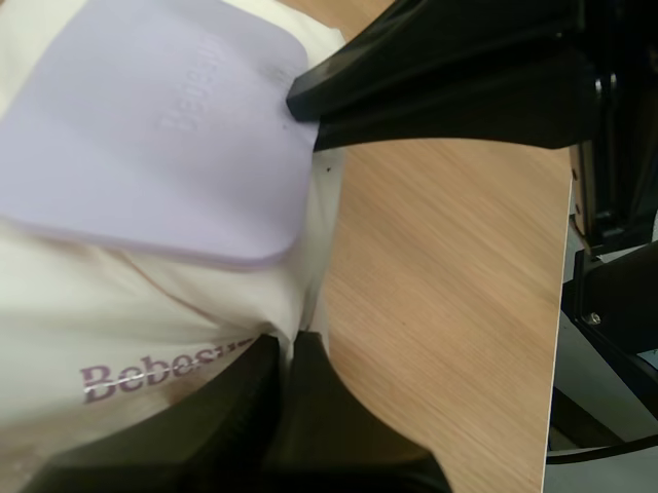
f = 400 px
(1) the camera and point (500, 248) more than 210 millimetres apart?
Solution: Yes
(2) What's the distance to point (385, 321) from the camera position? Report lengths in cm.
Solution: 20.1 centimetres
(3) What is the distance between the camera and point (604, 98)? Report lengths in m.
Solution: 0.096 metres
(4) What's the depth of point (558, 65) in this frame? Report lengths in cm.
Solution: 8.5 centimetres
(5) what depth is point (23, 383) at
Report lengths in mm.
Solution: 97 millimetres
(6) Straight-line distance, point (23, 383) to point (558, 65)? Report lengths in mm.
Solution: 145 millimetres
